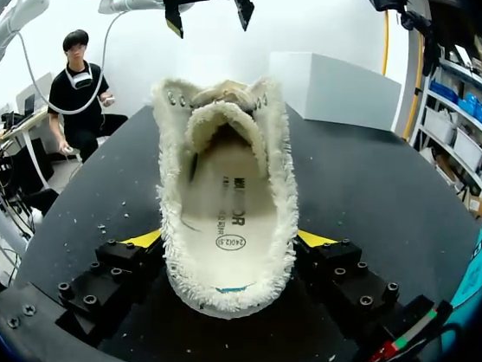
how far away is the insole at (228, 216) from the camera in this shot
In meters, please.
0.118 m
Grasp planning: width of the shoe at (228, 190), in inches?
2.8 in
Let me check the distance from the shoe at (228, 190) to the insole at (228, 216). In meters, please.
0.024 m
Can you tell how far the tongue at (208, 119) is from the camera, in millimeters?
118 mm
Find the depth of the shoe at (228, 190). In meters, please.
0.136 m
